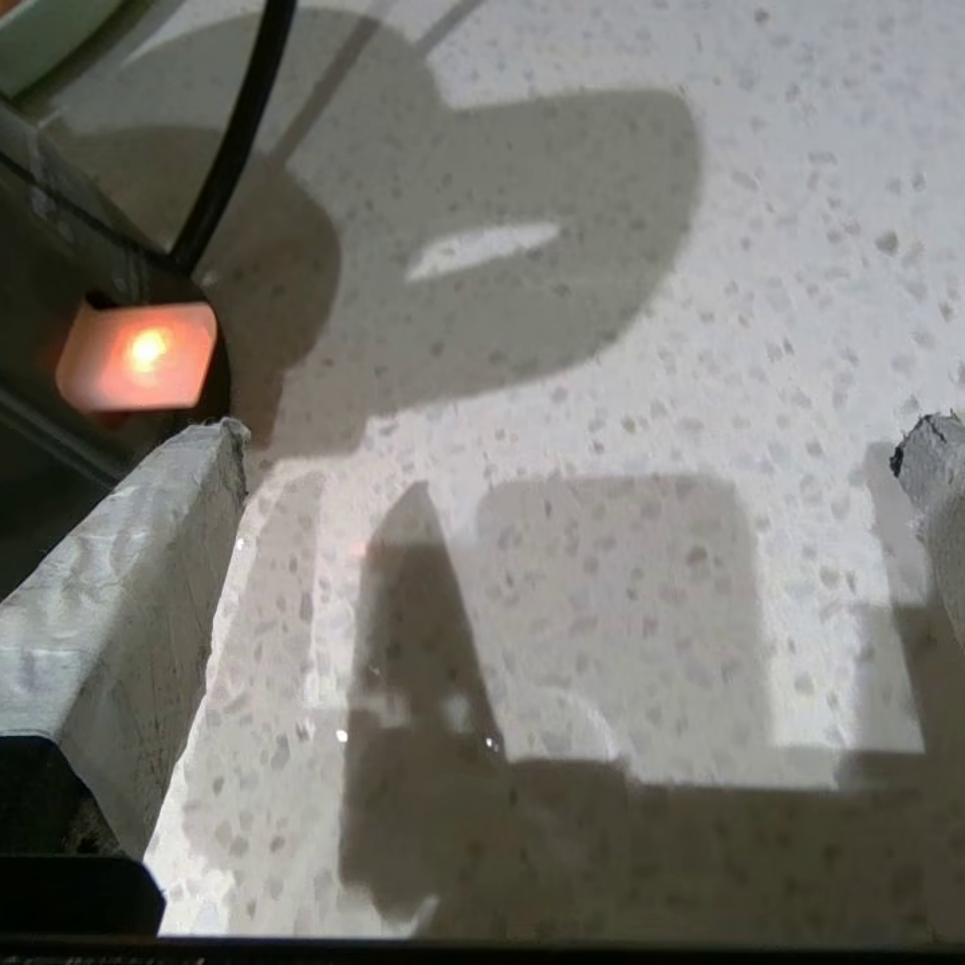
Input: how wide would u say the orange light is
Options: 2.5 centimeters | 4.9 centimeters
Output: 2.5 centimeters
